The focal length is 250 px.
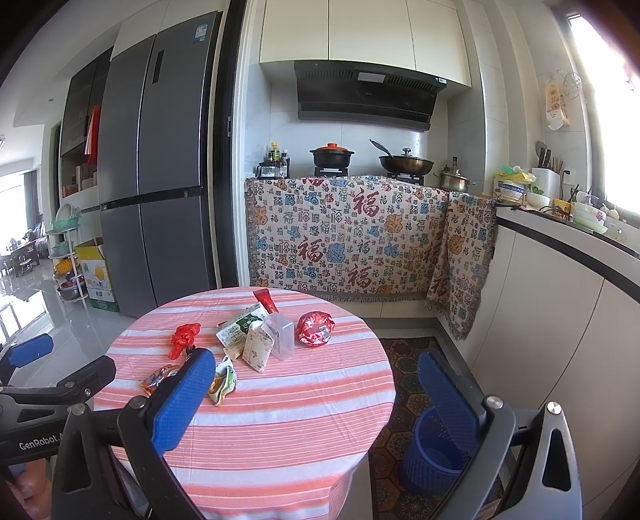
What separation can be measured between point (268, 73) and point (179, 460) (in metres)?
1.873

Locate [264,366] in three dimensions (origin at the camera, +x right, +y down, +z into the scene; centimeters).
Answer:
(-10.4, 18.6, 46.6)

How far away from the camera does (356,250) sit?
1185mm

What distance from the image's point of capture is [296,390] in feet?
1.397

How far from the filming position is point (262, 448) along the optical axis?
12.03 inches

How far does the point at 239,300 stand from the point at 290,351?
28.4 cm

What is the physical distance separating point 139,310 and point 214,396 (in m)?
1.495

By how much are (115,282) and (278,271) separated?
1.276 meters

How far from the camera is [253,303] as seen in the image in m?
0.709

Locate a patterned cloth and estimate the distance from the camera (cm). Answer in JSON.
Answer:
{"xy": [352, 244], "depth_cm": 117.6}

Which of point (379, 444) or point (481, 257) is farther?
point (481, 257)

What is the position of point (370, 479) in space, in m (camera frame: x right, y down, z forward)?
(0.180, 0.677, 0.587)

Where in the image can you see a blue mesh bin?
(436,452)

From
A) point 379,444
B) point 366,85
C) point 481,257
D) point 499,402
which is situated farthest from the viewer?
point 366,85

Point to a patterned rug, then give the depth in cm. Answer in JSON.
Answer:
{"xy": [408, 368], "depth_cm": 109.8}

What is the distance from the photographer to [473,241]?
90.0 centimetres

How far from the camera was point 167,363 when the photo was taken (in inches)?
17.77

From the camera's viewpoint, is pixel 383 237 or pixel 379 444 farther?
pixel 383 237

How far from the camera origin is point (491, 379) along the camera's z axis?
728 mm

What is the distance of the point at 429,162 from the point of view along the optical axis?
1.206 metres
